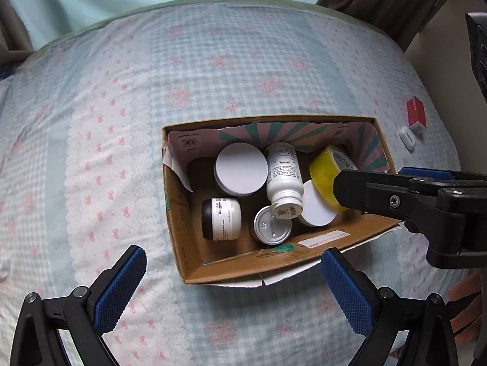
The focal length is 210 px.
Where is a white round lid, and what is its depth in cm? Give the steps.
Position in the image: (240, 170)
Endpoints: (214, 169), (267, 169)
Apparent span = 267 - 214 = 53 px
True span ≈ 7.0 cm
Depth = focal length * true span / apparent span = 210 * 7.0 / 53 = 27.7 cm
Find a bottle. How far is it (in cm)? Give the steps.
Position in the image: (284, 181)
Endpoints: (266, 181), (301, 179)
Apparent span = sqrt((301 - 266)^2 + (181 - 179)^2) = 35 px
True span ≈ 4.5 cm
Depth = focal length * true span / apparent span = 210 * 4.5 / 35 = 27.0 cm
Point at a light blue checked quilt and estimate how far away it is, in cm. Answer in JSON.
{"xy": [74, 192], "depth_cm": 28.3}
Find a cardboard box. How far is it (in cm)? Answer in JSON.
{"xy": [244, 262], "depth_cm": 23.1}
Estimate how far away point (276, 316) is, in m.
0.273
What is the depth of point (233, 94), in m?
0.350
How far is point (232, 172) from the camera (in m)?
0.262
